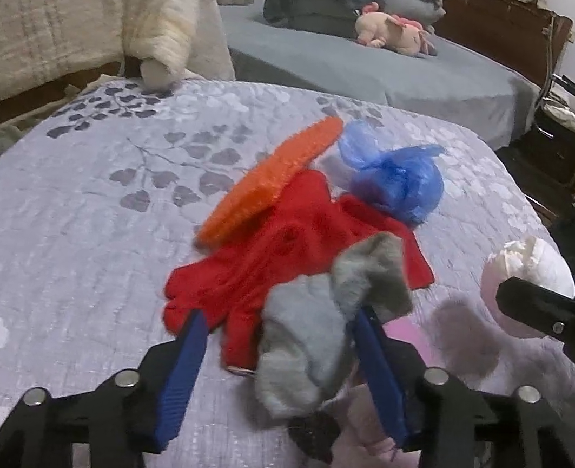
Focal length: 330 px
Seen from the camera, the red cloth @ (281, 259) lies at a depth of 15cm.
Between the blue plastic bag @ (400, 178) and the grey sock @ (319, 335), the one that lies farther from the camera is the blue plastic bag.
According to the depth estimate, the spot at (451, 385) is 7cm from the camera.
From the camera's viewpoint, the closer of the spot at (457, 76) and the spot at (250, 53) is the spot at (250, 53).
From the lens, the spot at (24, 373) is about 12cm away.
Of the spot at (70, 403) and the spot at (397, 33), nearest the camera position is the spot at (70, 403).
